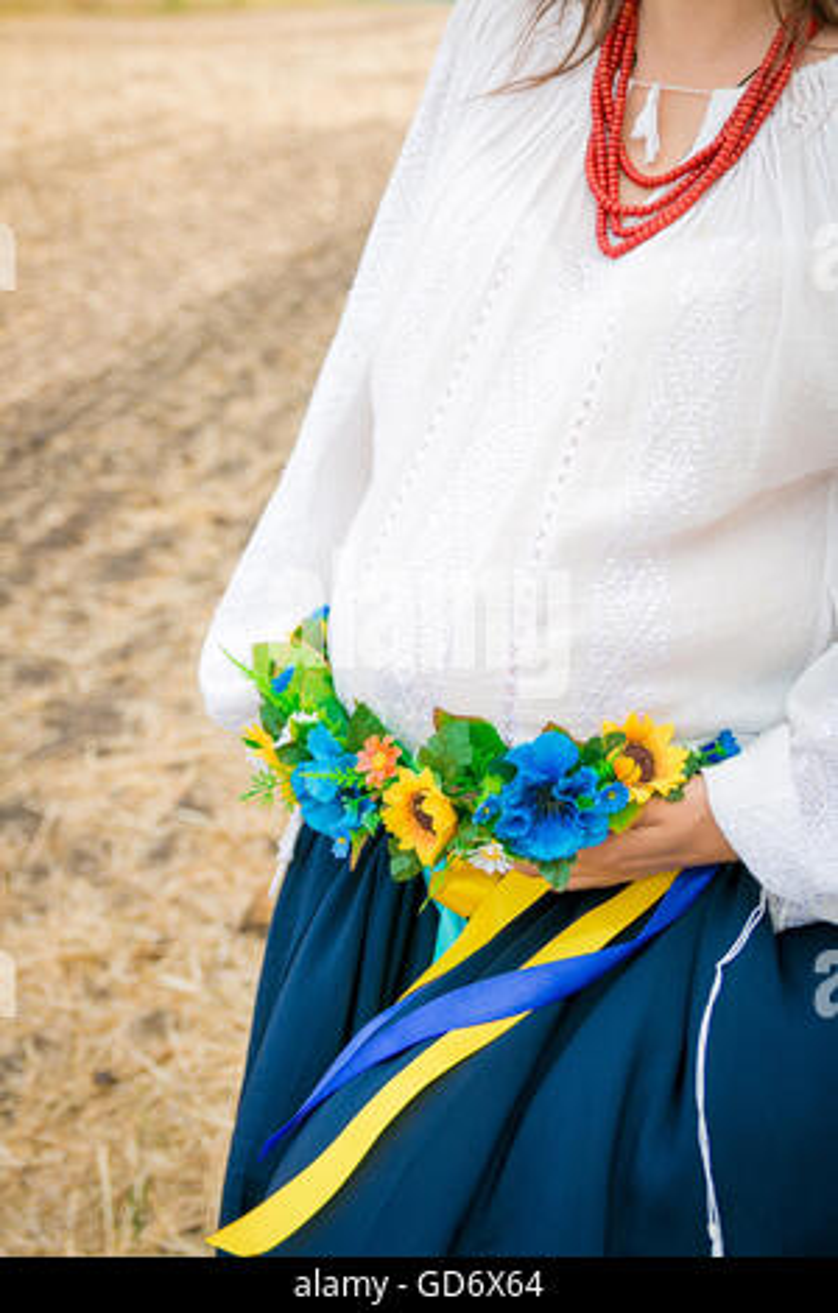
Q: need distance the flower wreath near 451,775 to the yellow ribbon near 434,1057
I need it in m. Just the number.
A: 0.190
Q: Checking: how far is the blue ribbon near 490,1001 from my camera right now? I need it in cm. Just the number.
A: 134.0
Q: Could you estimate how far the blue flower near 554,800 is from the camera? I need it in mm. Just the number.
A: 1312
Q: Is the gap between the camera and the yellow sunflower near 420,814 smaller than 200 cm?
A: Yep
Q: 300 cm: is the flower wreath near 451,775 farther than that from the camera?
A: Nope
